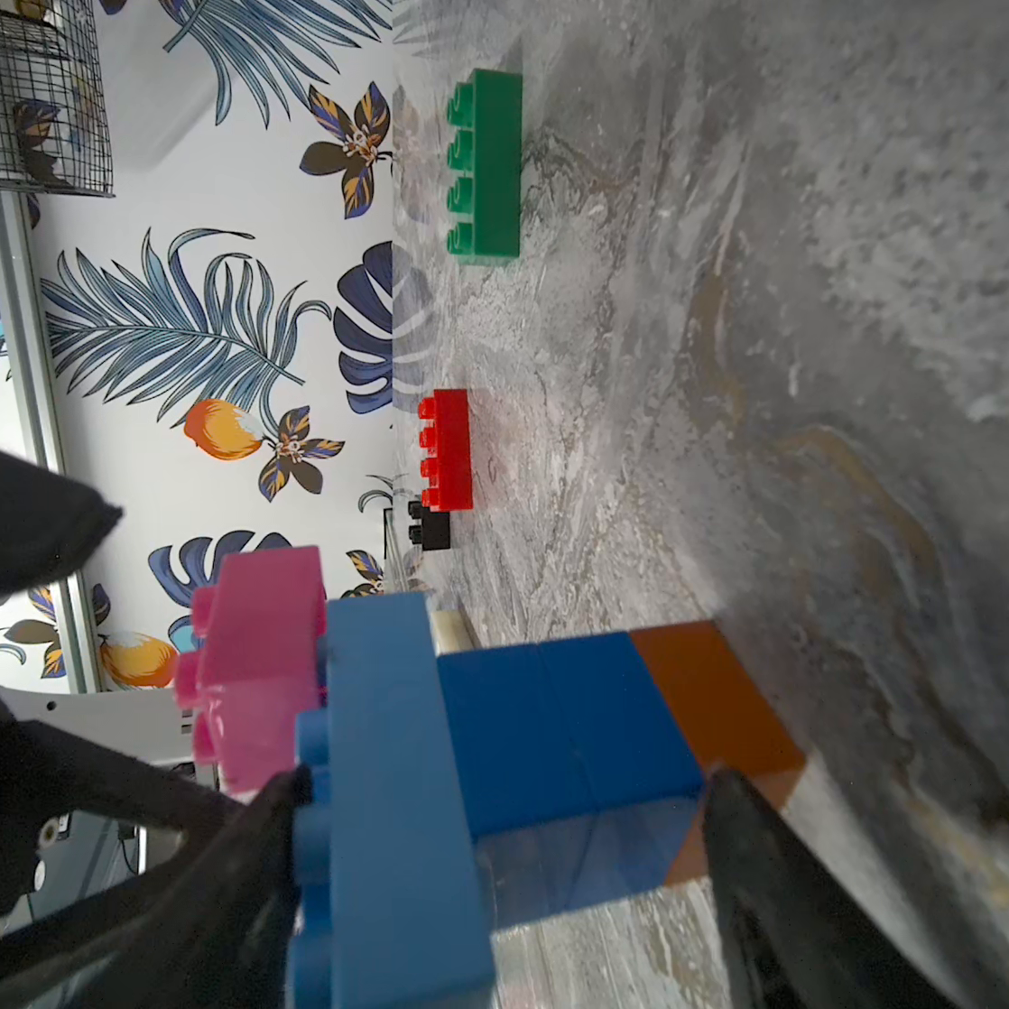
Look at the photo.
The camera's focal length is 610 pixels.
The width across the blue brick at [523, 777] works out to 1.8 centimeters.
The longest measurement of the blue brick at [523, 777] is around 2.9 centimeters.
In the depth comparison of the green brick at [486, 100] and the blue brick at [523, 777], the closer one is the blue brick.
